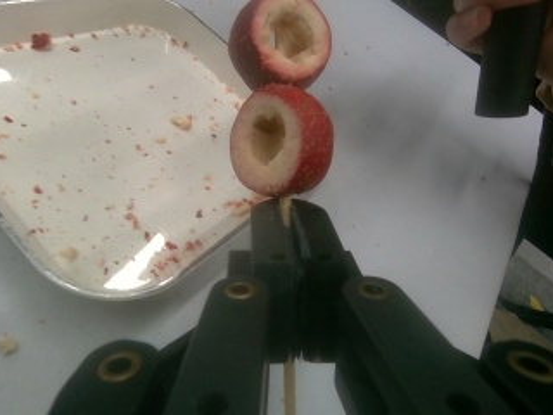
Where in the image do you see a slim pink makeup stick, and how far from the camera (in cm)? not in this picture
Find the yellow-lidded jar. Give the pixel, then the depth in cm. no yellow-lidded jar in view
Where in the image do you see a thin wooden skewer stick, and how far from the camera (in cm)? (286, 210), 10.3 cm
